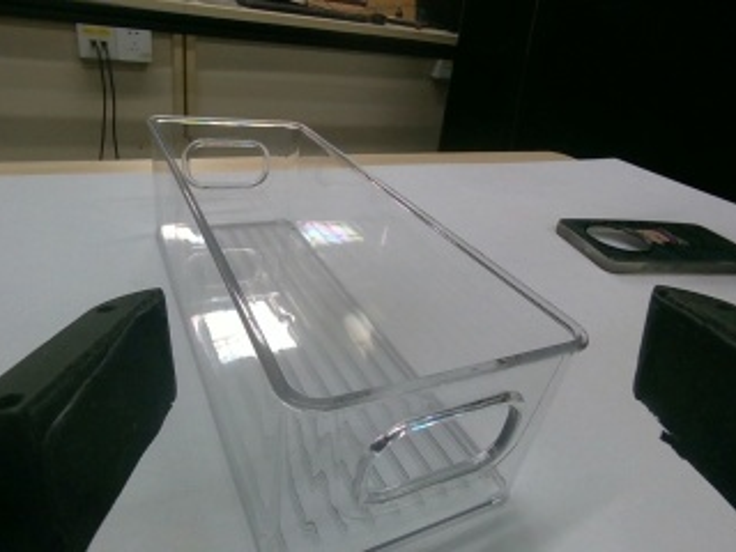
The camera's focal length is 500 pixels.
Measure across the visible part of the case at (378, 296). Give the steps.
Real size ~ 13.4 cm
Endpoints: (193, 358), (488, 260)
Size in pixels = sqrt((488 - 193)**2 + (358 - 260)**2) = 311 px
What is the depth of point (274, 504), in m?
0.133
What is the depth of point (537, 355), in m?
0.142
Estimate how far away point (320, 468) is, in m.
0.127
